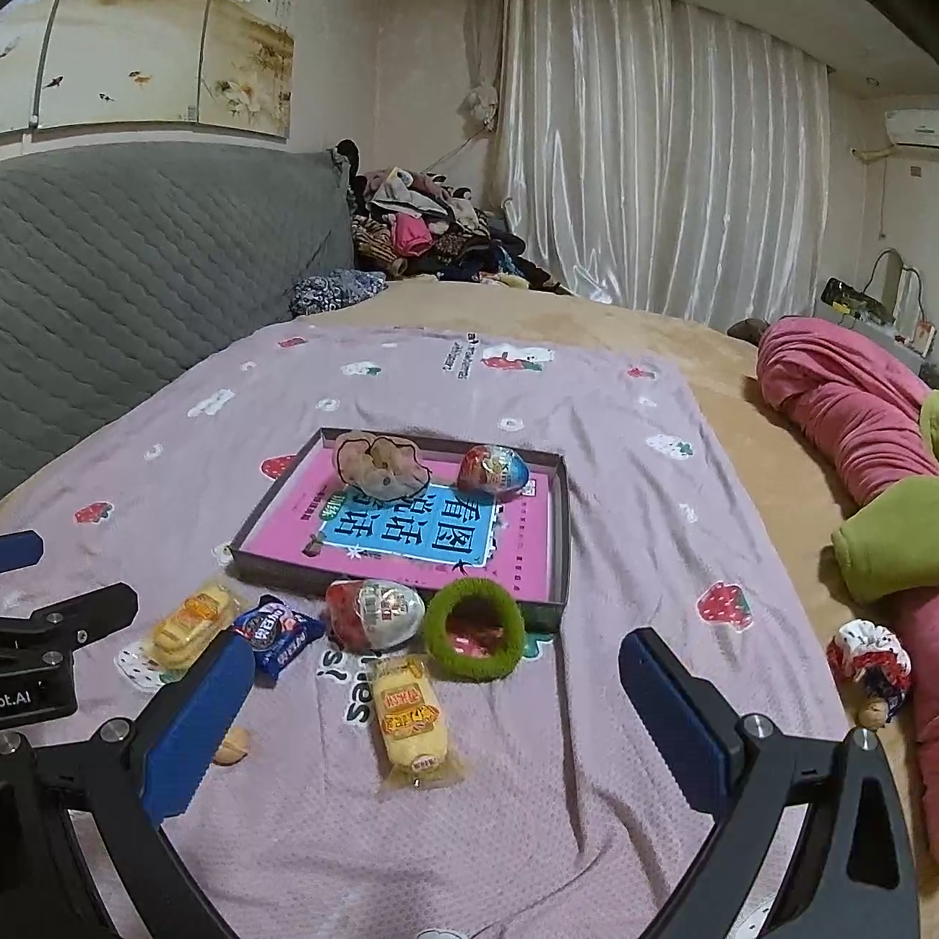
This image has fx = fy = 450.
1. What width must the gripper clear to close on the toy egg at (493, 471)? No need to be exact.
Something like 7 centimetres.
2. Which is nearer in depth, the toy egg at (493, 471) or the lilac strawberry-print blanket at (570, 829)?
The lilac strawberry-print blanket.
